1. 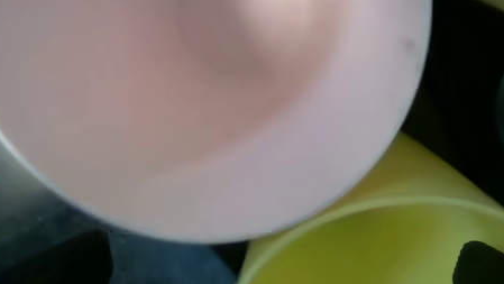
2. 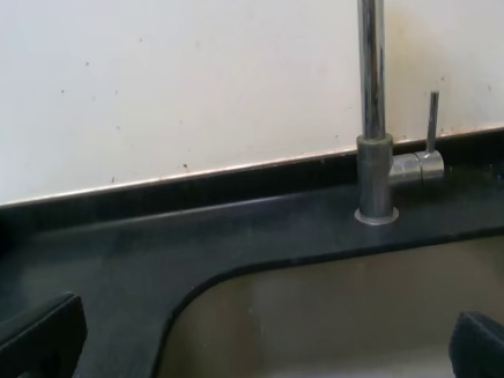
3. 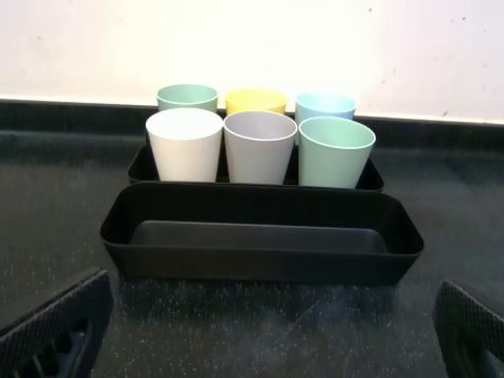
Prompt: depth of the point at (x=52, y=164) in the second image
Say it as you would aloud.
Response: fifty-one centimetres

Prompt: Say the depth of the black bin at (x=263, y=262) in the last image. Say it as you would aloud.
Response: twenty-seven centimetres

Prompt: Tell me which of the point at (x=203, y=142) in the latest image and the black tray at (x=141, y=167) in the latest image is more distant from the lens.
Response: the black tray at (x=141, y=167) in the latest image

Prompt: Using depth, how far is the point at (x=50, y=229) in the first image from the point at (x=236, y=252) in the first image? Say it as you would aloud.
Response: nine centimetres

